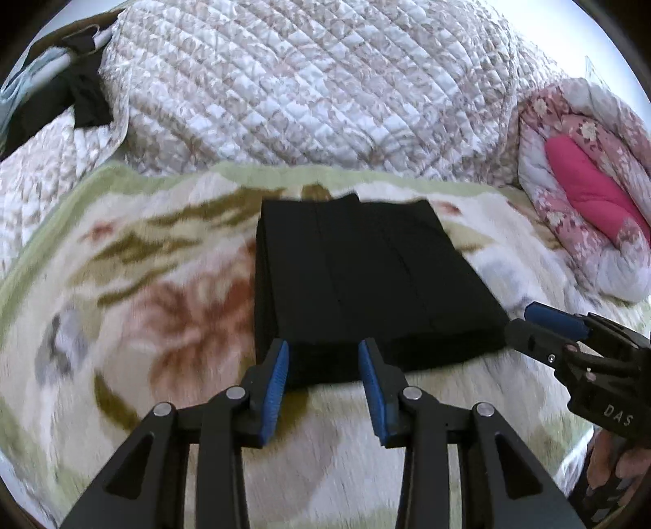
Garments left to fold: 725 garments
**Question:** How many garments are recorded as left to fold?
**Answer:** 725 garments

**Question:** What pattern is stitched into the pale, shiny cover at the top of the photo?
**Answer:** A diamond quilted pattern

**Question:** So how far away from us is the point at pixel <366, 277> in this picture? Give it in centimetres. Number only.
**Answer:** 19.1

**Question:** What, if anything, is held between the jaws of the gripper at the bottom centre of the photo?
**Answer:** Nothing

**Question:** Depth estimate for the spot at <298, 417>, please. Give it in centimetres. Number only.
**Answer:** 14.0

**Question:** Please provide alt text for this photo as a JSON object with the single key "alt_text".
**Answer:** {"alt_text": "Black gripper jaws with blue tips in front of a folded black cloth item lying on a floral blanket."}

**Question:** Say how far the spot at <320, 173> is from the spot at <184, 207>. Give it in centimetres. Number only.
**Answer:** 20.4

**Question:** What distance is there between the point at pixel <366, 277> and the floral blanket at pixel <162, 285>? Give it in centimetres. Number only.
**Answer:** 18.4

